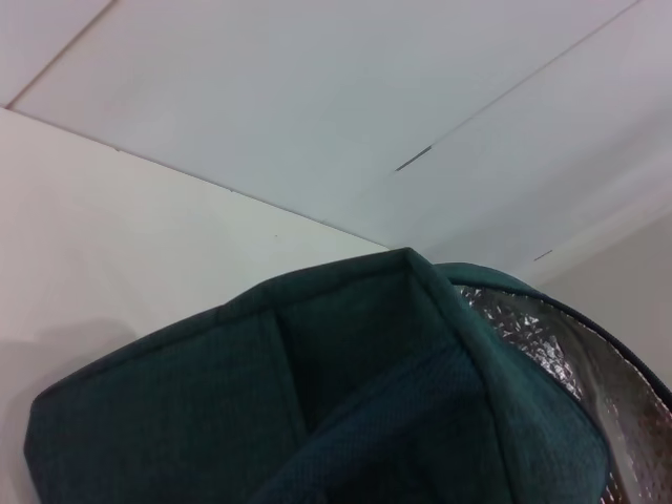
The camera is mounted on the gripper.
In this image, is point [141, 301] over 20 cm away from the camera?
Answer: Yes
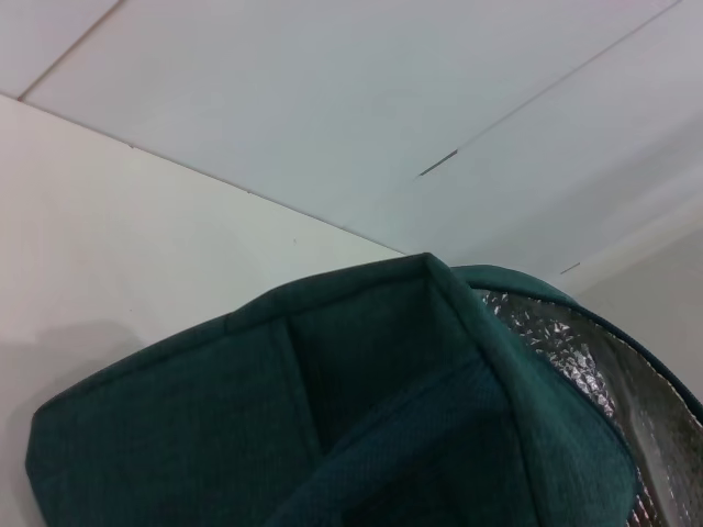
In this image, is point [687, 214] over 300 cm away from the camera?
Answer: No
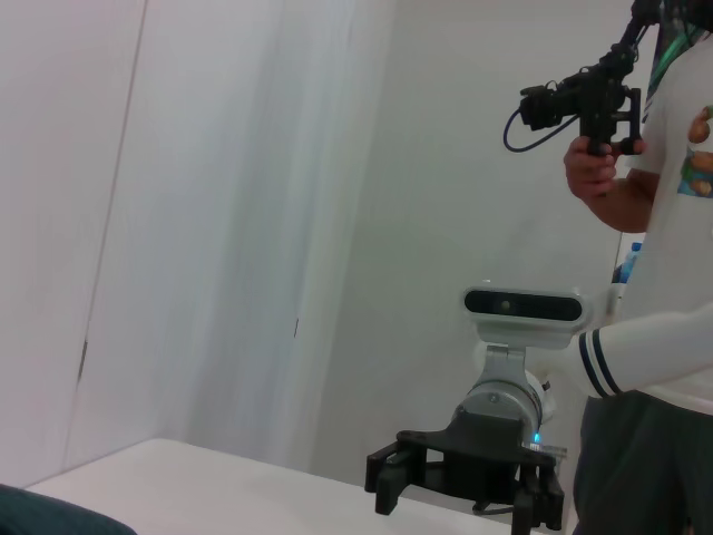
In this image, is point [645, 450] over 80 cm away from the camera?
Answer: Yes
